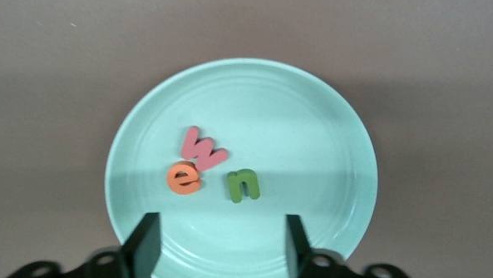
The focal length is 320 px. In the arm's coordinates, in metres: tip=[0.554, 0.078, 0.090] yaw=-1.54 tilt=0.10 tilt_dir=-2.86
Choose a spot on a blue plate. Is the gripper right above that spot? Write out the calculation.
Blue plate: at (283, 124)
Where the gripper would land: (227, 165)
Error right in the picture ~ 0.043 m
Error up in the picture ~ 0.032 m
Picture right, in the arm's axes = (cos(yaw), sin(yaw)) = (cos(-1.54), sin(-1.54)) = (0.031, -1.000)
Picture up, in the arm's axes = (-sin(yaw), cos(yaw)) = (1.000, 0.031)
Move = error right * picture right + error up * picture up = 0.043 * (0.031, -1.000) + 0.032 * (1.000, 0.031) = (0.033, -0.042) m
Goal = tip + move = (0.554, 0.078) + (0.033, -0.042) = (0.587, 0.036) m
Length of the move = sqrt(0.033**2 + (-0.042)**2) = 0.053 m
Lined up (within 0.02 m)? 0.053 >= 0.02, so no
